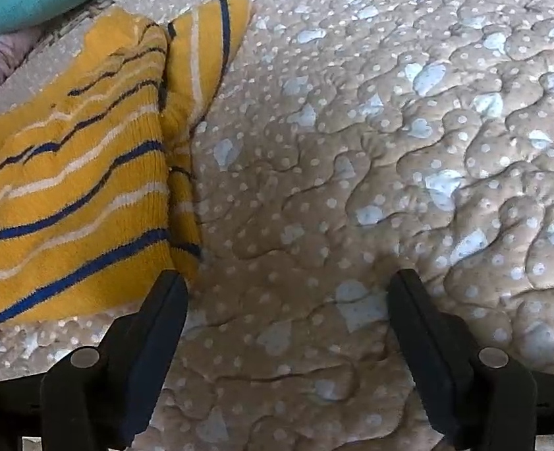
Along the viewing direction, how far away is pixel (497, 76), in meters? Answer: 0.141 meters.
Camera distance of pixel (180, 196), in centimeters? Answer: 16.5 centimeters.
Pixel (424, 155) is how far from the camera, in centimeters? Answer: 13.7 centimeters.
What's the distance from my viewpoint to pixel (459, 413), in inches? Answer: 2.6 inches.
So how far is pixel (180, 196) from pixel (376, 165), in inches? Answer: 3.1 inches.
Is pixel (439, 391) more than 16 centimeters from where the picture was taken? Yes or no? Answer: No.
